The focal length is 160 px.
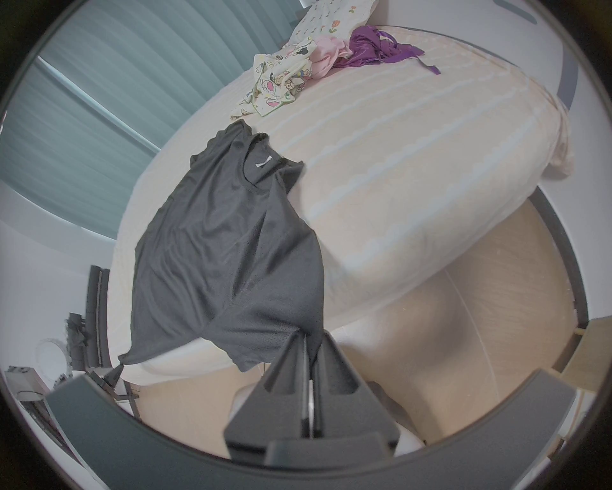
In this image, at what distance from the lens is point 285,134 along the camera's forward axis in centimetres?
27.7

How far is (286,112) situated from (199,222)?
301 millimetres

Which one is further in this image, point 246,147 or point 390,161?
point 246,147

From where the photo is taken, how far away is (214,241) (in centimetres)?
24.4

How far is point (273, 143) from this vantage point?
28.1 cm

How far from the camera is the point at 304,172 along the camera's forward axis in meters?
0.226

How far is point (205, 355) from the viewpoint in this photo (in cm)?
21.7

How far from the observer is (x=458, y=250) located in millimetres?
154

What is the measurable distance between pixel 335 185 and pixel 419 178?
103 mm

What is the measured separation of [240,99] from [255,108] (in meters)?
0.290

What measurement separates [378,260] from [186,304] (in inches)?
11.58

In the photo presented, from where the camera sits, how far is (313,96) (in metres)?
0.296

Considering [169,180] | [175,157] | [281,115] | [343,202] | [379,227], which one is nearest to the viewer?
[379,227]

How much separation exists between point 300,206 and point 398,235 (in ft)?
0.402

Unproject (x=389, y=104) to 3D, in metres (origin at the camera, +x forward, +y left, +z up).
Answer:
(0.211, -0.145, 0.242)

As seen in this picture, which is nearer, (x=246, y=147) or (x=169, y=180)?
(x=246, y=147)

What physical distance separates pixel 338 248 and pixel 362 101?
284mm

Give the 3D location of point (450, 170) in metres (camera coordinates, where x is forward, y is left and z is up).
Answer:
(0.148, -0.174, 0.090)

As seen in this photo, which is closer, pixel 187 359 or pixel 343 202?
pixel 343 202

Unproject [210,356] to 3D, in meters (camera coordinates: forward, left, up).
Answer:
(0.218, 0.157, -0.184)

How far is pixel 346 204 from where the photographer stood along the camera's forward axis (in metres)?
0.186

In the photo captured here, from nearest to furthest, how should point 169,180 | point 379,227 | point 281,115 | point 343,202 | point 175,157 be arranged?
point 379,227 → point 343,202 → point 281,115 → point 169,180 → point 175,157

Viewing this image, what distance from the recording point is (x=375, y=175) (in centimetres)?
18.2
